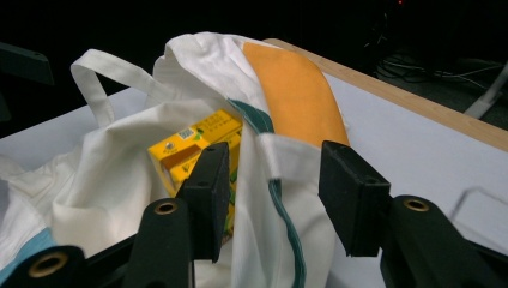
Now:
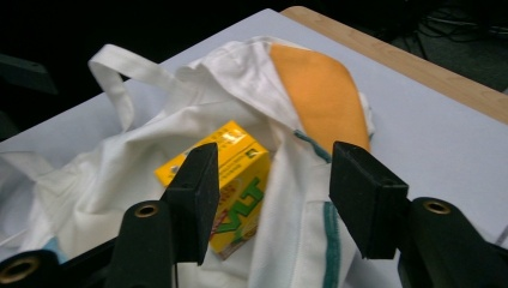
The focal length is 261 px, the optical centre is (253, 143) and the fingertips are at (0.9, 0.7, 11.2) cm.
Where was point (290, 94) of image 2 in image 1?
[263, 85]
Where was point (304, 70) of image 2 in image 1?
[276, 66]
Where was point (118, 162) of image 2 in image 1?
[99, 151]
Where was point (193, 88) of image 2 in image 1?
[172, 89]
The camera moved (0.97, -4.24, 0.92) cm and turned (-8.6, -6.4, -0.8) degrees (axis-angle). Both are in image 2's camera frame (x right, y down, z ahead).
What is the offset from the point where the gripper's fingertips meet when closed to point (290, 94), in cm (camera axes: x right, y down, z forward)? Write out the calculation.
Match in image 1: (263, 85)
Lens distortion: small
Without the rotation = (263, 85) rotated by (8.6, 6.4, 0.8) degrees = (295, 42)
Shift in y = 42 - 94 = -52 px
Pixels from centre = 42 - 143 = -101 px
Depth = (focal length × move down - pixels from centre × move ahead) / shift = (261 × (-4.24) - (-101) × 0.92) / (-52) = (-1106.64 - (-92.92)) / (-52) = -1013.72 / (-52) = 19.5 cm
Right of the camera = (x - centre x) × depth / focal length = (290 - 253) × 19.5 / 261 = 2.8 cm
Down from the camera = (y - centre y) × depth / focal length = (94 - 143) × 19.5 / 261 = -3.7 cm
From the fingertips = (right, down, depth) - fingertips = (2.8, -3.7, 19.5) - (0.9, 0.7, 11.2) = (1.9, -4.4, 8.3) cm
Between the fingers? no
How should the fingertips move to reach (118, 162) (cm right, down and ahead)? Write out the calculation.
Match in image 1: (99, 151)
Lens distortion: small
Without the rotation = (99, 151) rotated by (8.6, 6.4, 0.8) degrees = (135, 110)
Shift in y = 110 - 162 = -52 px
Pixels from centre = 110 - 143 = -33 px
Depth = (focal length × move down - pixels from centre × move ahead) / shift = (261 × (-4.24) - (-33) × 0.92) / (-52) = (-1106.64 - (-30.36)) / (-52) = -1076.28 / (-52) = 20.7 cm
Right of the camera = (x - centre x) × depth / focal length = (118 - 253) × 20.7 / 261 = -10.7 cm
Down from the camera = (y - centre y) × depth / focal length = (162 - 143) × 20.7 / 261 = 1.5 cm
From the fingertips = (right, down, depth) - fingertips = (-10.7, 1.5, 20.7) - (0.9, 0.7, 11.2) = (-11.6, 0.8, 9.5) cm
Between the fingers? no
